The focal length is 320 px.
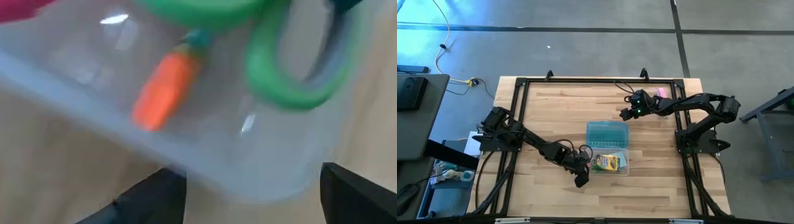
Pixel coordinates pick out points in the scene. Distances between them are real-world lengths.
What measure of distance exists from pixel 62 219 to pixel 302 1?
0.122 meters

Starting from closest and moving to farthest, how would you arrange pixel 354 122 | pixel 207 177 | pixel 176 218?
pixel 176 218
pixel 207 177
pixel 354 122

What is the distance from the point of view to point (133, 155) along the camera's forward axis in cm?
10.7

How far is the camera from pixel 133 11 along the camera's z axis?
0.108 metres

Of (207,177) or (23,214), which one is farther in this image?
(207,177)

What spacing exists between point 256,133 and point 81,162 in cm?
6.2

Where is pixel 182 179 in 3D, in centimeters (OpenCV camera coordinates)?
(-0.4, 2.0, 9.6)

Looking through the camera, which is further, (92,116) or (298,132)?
(298,132)

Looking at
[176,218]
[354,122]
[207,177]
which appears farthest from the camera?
[354,122]

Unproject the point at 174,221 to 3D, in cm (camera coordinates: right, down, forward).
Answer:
(-0.6, 3.0, 9.0)

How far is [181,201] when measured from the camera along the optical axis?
97mm

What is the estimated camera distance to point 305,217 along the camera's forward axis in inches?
5.34

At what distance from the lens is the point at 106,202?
0.104m

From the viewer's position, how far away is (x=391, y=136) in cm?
15.5

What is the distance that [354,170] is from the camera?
14.6 cm

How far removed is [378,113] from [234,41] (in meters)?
0.086

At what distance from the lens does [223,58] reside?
0.119 m

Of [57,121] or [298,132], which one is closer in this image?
[57,121]

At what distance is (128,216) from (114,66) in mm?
54

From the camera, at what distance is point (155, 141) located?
0.359 feet

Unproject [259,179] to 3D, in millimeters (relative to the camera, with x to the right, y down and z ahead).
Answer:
(24, 27, 125)

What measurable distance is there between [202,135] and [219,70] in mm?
25

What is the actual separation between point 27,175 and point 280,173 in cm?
8.8
